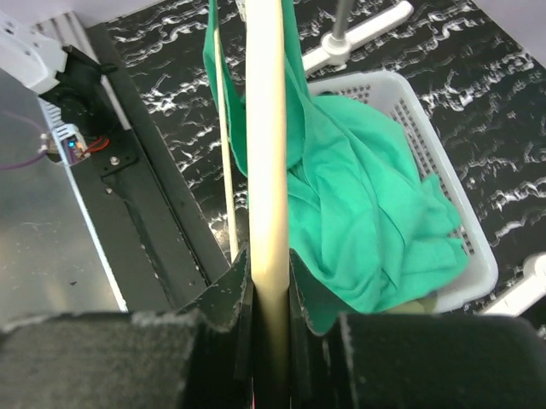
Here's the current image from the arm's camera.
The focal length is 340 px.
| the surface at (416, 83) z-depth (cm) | 62.9 |
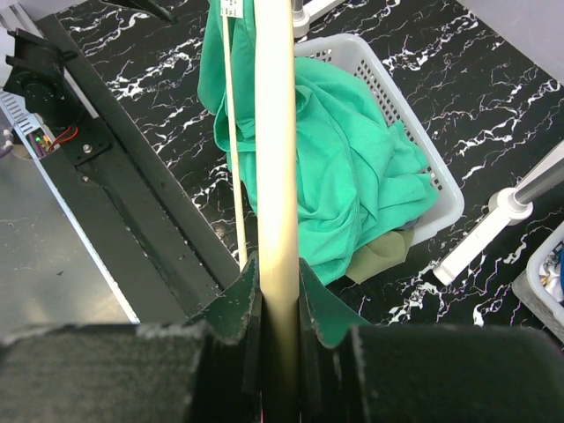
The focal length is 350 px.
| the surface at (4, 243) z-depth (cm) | 52.6 |
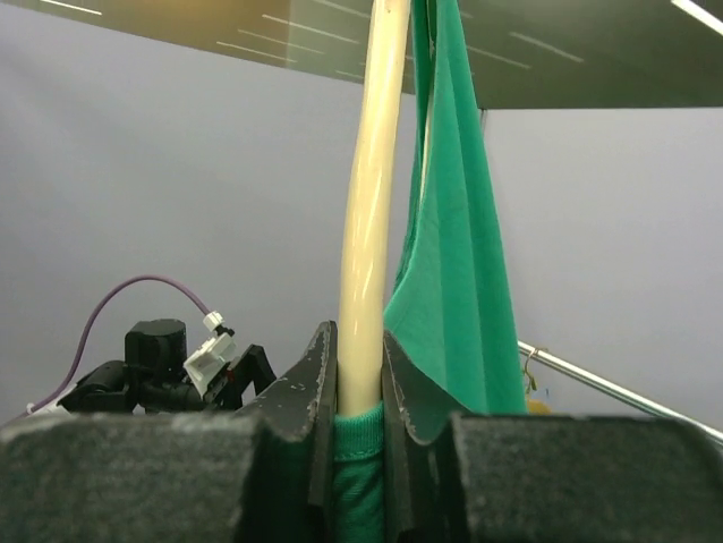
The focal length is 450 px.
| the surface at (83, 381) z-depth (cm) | 56.8 |
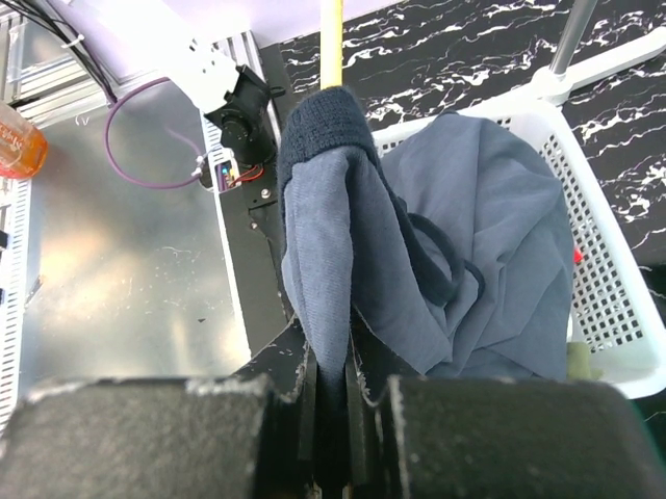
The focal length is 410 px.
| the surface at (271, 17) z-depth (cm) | 79.1 |
